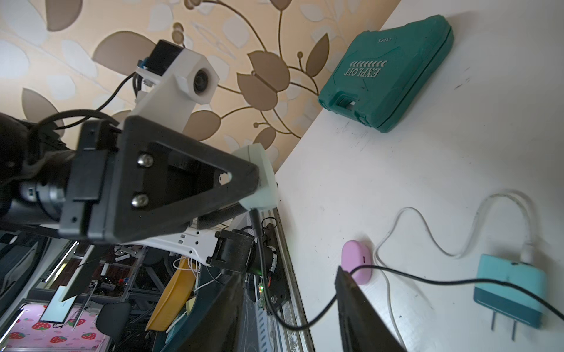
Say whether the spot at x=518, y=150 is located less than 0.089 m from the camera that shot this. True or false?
False.

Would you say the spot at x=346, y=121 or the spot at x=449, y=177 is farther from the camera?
spot at x=346, y=121

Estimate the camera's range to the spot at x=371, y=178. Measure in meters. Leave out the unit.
0.358

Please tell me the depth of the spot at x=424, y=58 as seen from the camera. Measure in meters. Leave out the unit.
0.324

